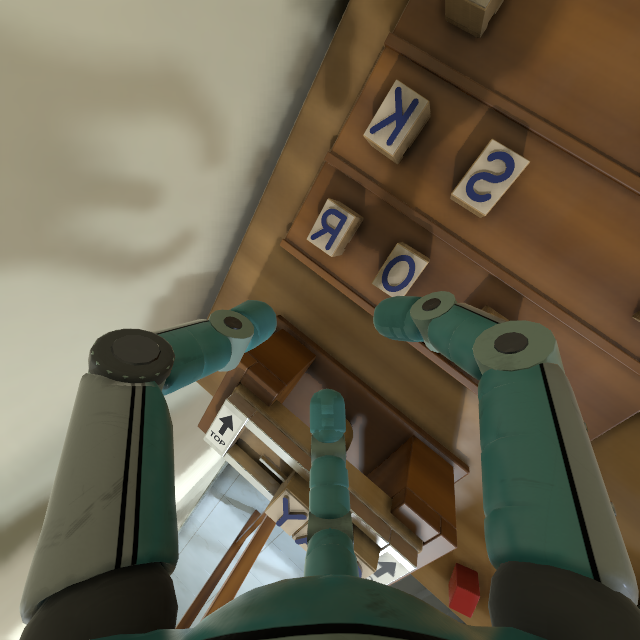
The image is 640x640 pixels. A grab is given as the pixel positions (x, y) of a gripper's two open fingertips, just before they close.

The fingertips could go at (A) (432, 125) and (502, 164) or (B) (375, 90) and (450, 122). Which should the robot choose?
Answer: B

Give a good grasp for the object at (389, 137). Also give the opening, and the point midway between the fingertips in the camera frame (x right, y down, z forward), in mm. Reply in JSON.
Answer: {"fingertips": [[369, 108], [429, 149]], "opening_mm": 45, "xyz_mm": [47, -114, 173]}

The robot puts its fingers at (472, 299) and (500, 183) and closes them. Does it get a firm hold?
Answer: No

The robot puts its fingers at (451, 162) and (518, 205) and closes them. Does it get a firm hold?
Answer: Yes

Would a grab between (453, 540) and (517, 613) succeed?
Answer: No

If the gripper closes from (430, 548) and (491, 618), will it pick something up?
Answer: Yes

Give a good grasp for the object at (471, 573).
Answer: [[438, 571], [488, 594]]

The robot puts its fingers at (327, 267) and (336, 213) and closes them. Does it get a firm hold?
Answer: No

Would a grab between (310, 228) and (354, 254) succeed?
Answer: Yes

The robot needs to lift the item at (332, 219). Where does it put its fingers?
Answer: [[313, 211], [364, 246]]

